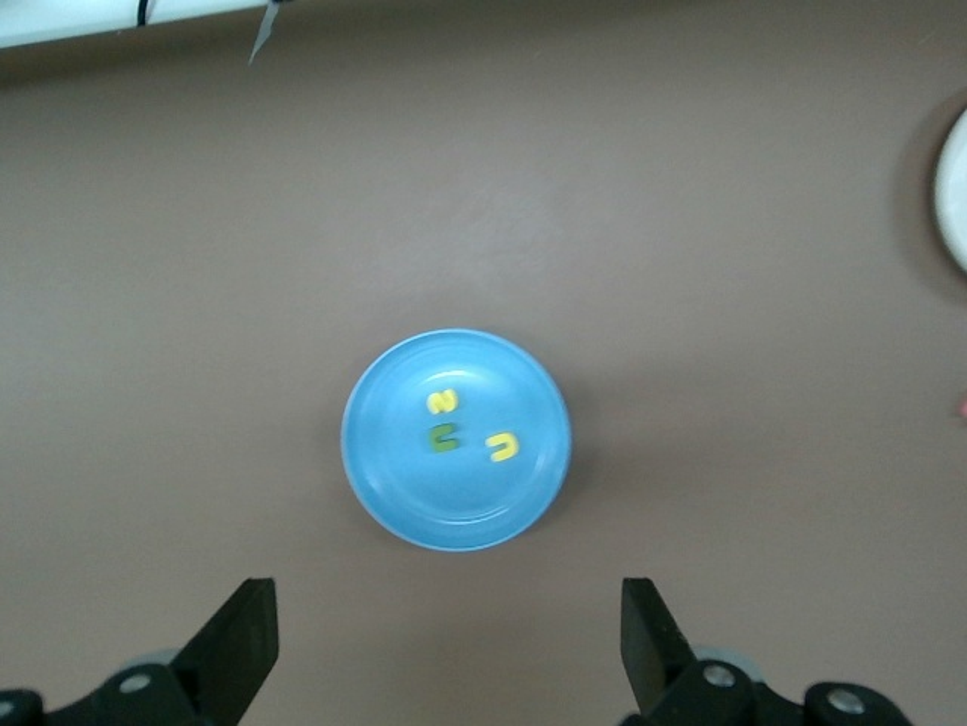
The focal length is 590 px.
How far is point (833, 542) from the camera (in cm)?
53.9
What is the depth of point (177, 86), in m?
0.511
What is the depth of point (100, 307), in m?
0.533
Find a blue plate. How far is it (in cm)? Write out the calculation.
Pixel: (455, 422)
Opposite edges: (342, 440), (570, 440)
Size in the image = 570 − 342 = 228 px
Physical size ≈ 20.0 cm
Depth = focal length × physical size / size in the image = 590 × 20.0 / 228 = 51.8 cm
